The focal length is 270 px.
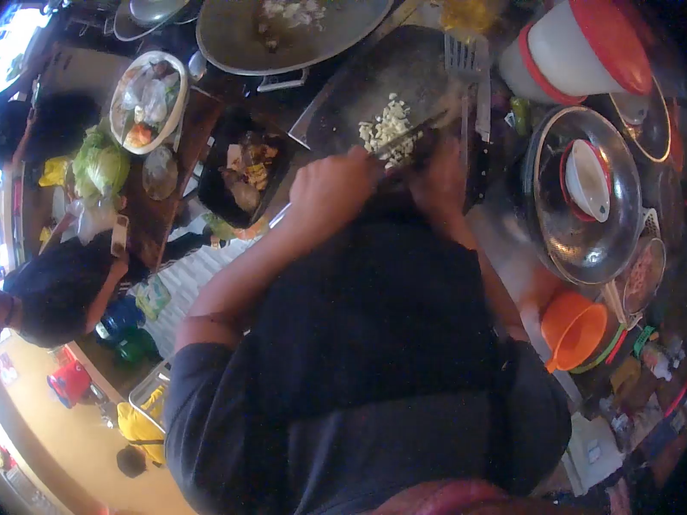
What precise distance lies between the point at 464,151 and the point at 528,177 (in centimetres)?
11.3

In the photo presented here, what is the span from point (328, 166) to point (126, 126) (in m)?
0.694

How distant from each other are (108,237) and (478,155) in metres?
1.189

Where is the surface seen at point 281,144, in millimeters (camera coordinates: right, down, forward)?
(-238, -443, 948)

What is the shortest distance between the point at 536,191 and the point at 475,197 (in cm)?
10.7

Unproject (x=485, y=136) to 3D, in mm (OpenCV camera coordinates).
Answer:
(240, -201, 361)

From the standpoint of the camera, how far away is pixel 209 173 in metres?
0.971

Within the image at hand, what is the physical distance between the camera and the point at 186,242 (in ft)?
4.919

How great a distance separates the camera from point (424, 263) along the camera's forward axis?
1.042 ft

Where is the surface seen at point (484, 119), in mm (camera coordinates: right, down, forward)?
(239, -229, 352)

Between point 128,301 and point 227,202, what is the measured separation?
1468mm

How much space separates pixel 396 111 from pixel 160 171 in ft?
2.391

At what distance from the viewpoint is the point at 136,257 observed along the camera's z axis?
76.0 cm

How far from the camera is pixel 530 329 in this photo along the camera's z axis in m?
0.512

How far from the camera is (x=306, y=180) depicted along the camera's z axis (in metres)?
0.285

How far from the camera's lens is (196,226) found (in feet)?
4.805

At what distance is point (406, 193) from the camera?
1.242 feet

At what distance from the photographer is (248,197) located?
0.964 m
